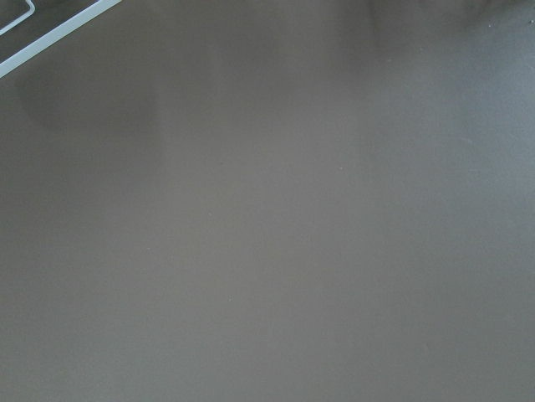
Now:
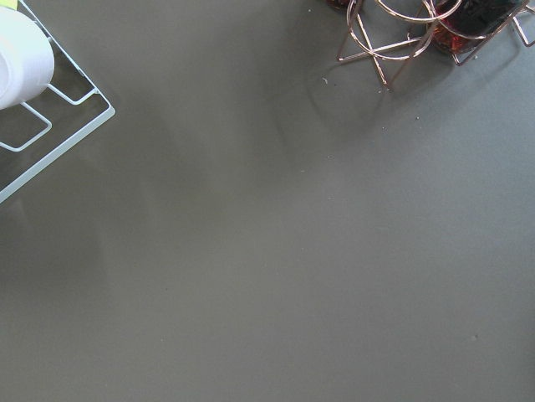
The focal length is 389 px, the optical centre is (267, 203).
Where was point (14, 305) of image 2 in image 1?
[62, 151]
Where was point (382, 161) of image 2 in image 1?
[480, 64]
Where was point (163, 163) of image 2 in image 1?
[235, 26]
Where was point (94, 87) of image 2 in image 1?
out of view
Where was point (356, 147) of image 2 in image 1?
[454, 43]
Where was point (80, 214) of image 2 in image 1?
[140, 68]
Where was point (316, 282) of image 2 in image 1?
[381, 184]
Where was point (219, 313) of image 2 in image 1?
[273, 197]
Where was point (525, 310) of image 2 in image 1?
out of view
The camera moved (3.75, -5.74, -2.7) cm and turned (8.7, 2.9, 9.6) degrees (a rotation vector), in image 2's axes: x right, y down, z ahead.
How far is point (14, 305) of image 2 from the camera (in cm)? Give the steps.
Same point in image 1: (62, 151)
Lens distortion: small
Without the rotation = (62, 151) rotated by (-8.7, -2.9, -9.6) degrees = (36, 247)
Shift in y = 247 - 305 = -58 px
Pixels from centre = 247 - 203 = 44 px
Depth = (focal length · move down - pixels from centre · move ahead) / shift = (389 · (-5.74) - 44 · (-2.7)) / (-58) = (-2232.86 - (-118.8)) / (-58) = -2114.06 / (-58) = 36.4 cm
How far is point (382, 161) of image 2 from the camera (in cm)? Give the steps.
Same point in image 1: (480, 64)
Lens distortion: small
Without the rotation = (480, 64) rotated by (-8.7, -2.9, -9.6) degrees = (427, 101)
Shift in y = 101 - 161 = -60 px
Pixels from centre = 101 - 203 = -102 px
Depth = (focal length · move down - pixels from centre · move ahead) / shift = (389 · (-5.74) - (-102) · (-2.7)) / (-60) = (-2232.86 - 275.4) / (-60) = -2508.26 / (-60) = 41.8 cm
